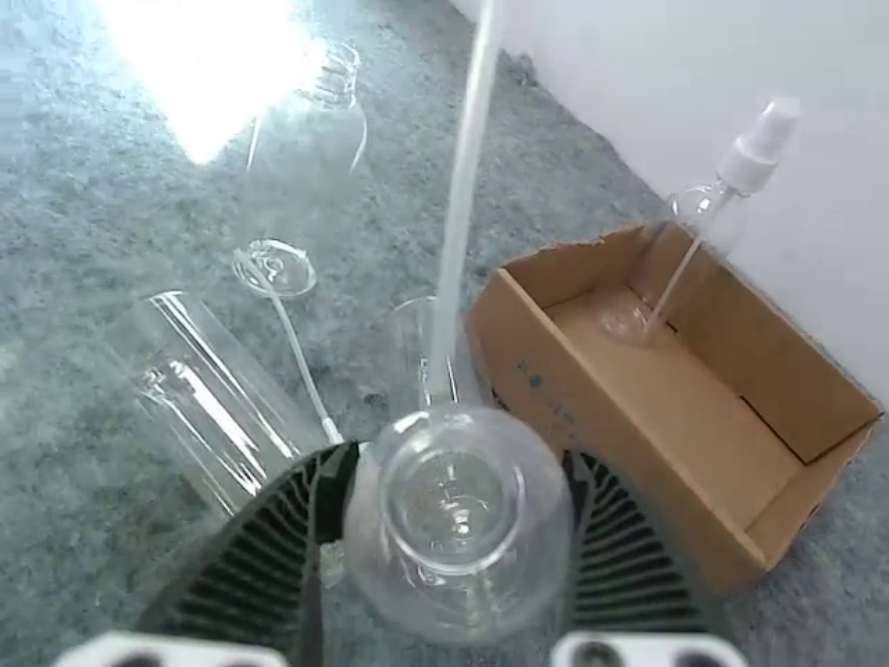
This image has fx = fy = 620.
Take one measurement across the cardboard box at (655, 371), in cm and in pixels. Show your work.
True size ≈ 16.6 cm
Edges: (522, 258), (815, 507)
Size in pixels = sqrt((815 - 522)^2 + (507 - 258)^2) = 385 px
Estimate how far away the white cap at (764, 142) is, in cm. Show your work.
True size ≈ 1.7 cm
Edges: (747, 131), (779, 153)
Size in pixels = sqrt((779 - 747)^2 + (153 - 131)^2) = 39 px
Depth = focal length * true size / size in pixels = 620 * 1.7 / 39 = 27.0 cm
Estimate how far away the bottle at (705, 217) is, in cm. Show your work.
True size ≈ 4.0 cm
Edges: (669, 196), (739, 237)
Size in pixels = sqrt((739 - 669)^2 + (237 - 196)^2) = 81 px
Depth = focal length * true size / size in pixels = 620 * 4.0 / 81 = 30.6 cm
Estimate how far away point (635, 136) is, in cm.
52.5
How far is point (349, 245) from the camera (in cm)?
33.4
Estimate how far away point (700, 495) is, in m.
0.23
